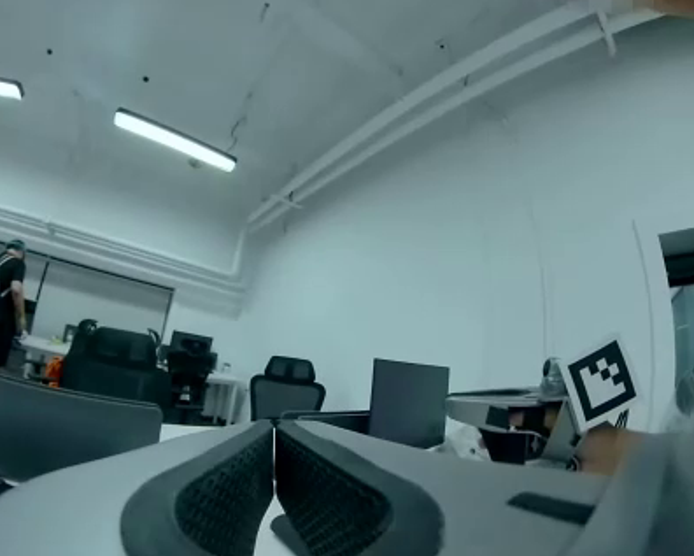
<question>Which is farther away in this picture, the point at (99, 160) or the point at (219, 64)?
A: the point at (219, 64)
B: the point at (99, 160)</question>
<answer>B</answer>
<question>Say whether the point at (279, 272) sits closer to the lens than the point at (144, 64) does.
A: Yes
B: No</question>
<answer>B</answer>
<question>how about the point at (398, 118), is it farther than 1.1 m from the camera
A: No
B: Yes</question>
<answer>B</answer>
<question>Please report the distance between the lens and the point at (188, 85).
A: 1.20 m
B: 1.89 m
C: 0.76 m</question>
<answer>B</answer>
